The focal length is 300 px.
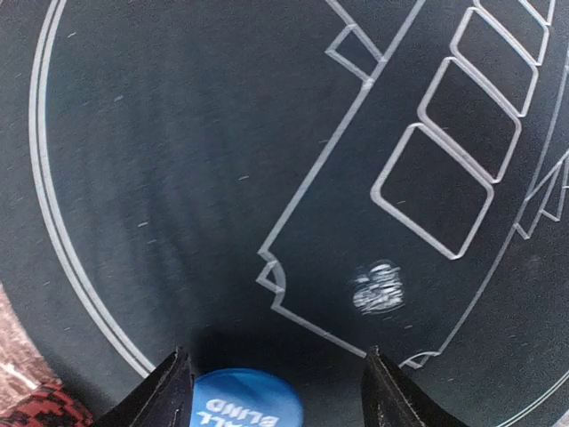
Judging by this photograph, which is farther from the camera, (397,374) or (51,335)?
(51,335)

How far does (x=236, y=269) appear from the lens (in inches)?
3.93

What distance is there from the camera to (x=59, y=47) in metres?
0.090

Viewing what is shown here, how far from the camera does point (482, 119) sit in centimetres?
9.9

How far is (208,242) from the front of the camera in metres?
0.099

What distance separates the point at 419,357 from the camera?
4.17 inches

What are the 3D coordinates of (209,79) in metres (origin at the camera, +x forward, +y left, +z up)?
(0.094, 0.023, 0.045)

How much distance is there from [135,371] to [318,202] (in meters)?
0.097

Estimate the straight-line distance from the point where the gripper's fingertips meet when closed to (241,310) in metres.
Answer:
0.024

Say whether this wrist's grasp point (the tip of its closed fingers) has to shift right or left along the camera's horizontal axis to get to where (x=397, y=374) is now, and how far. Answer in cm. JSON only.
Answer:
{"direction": "right", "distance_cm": 3.4}

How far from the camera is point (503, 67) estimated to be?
97 mm

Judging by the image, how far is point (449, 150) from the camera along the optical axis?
9.9 cm

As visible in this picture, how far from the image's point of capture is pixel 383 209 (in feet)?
0.329

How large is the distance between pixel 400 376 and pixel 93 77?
14.3cm

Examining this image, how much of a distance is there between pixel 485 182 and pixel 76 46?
0.172 metres

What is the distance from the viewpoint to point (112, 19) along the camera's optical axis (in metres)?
0.090

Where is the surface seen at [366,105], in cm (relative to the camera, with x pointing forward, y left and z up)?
(9.7, -3.1, 3.7)

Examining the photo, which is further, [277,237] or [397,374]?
[277,237]

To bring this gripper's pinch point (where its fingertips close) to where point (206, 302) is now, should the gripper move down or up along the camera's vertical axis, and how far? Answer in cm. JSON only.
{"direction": "up", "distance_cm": 2.2}

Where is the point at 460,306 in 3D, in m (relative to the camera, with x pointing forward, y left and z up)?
(0.105, -0.075, -0.038)

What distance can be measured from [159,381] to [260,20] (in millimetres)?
120

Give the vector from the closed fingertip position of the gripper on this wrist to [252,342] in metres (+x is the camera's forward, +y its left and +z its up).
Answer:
(0.009, 0.009, 0.006)

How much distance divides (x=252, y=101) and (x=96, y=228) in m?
0.071

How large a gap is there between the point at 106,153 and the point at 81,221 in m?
0.027
